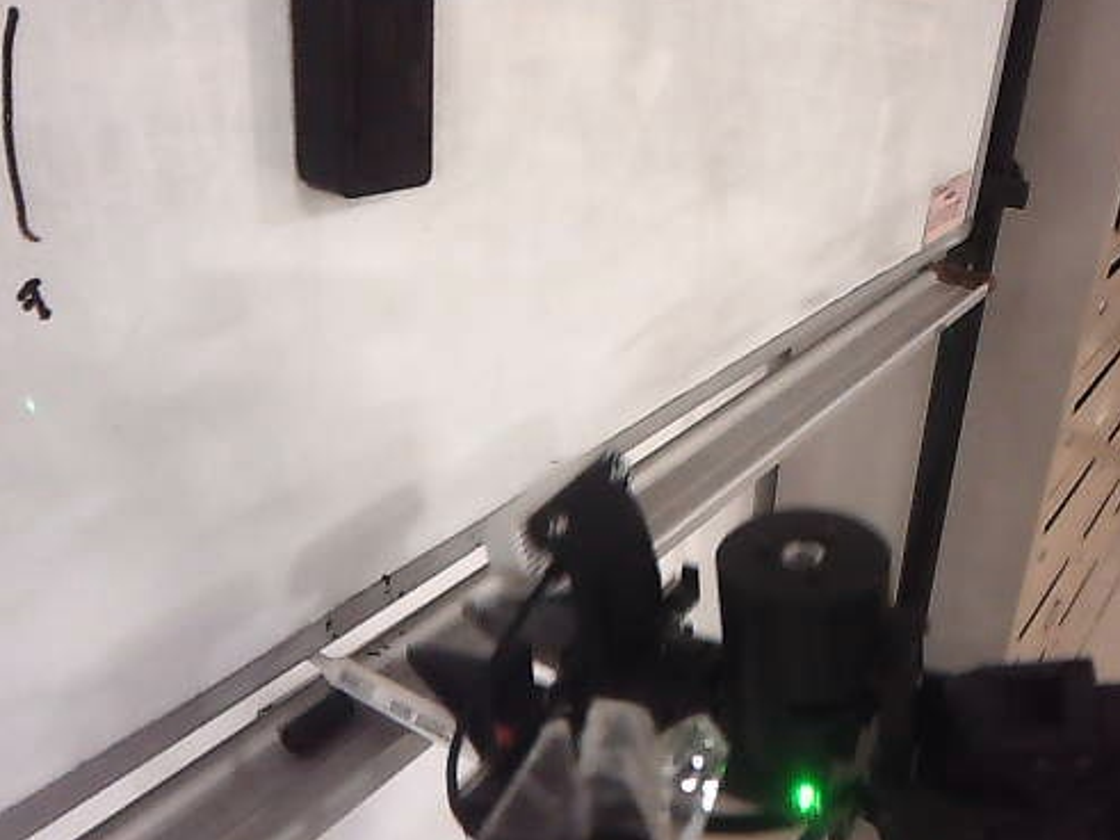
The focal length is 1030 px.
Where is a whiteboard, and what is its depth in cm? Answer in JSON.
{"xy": [676, 81], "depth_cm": 61.3}
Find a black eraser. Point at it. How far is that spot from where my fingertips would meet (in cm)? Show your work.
Where the fingertips would meet: at (572, 769), depth ≈ 9.5 cm
Black eraser: at (361, 23), depth ≈ 39.3 cm
Ahead = object depth − fingertip depth = 39.3 − 9.5 = 29.8 cm
Right of the fingertips ≈ -10.9 cm
Down from the fingertips ≈ -16.3 cm
Total distance = √(ahead² + right² + down²) = √(29.8² + (-10.9)² + (-16.3)²) = 35.7 cm
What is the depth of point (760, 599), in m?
0.356
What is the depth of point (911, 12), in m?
0.864
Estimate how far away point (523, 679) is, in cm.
42.6
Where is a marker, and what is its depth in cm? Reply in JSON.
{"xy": [382, 704], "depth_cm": 49.4}
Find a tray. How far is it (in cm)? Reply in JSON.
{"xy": [790, 409], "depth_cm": 80.8}
